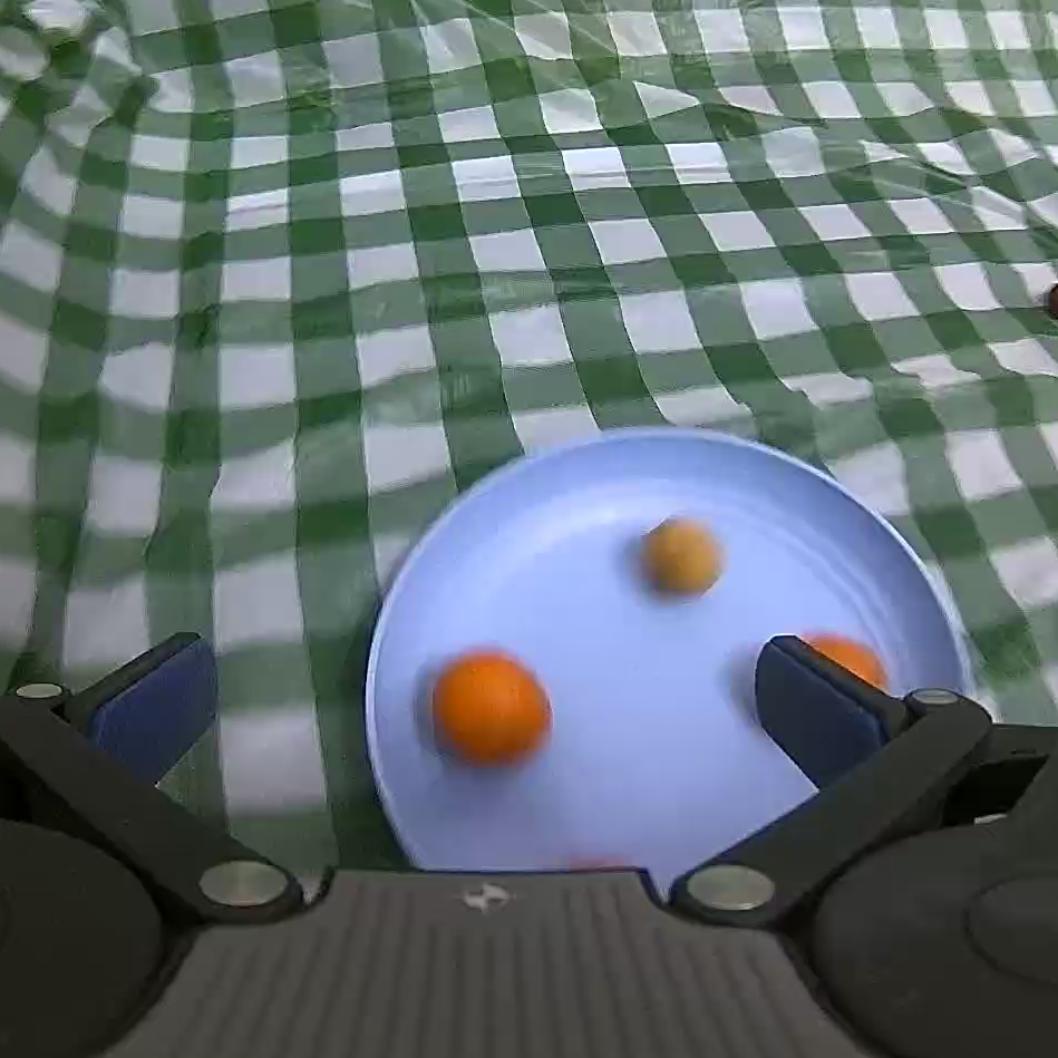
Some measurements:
Q1. A robot computes the horizontal offset from the orange fruit at pixel column 491, row 709 to the yellow fruit at pixel column 680, row 556 in image pixels, with x increasing rightward. Is that offset negative or positive?
A1. positive

Q2. To bring the orange fruit at pixel column 491, row 709 into the middle of the view after focusing on the yellow fruit at pixel column 680, row 556, should I tell the operator to pan right or left?
A2. left

